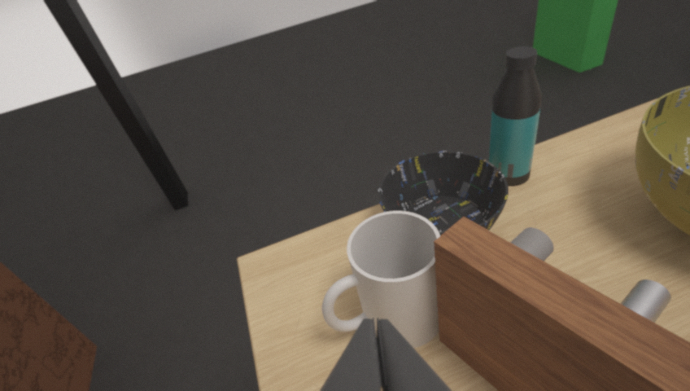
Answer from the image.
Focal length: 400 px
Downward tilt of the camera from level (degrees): 40
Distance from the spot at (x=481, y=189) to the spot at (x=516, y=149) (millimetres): 61
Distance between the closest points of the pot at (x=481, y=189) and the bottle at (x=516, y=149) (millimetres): 29
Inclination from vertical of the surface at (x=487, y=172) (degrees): 15
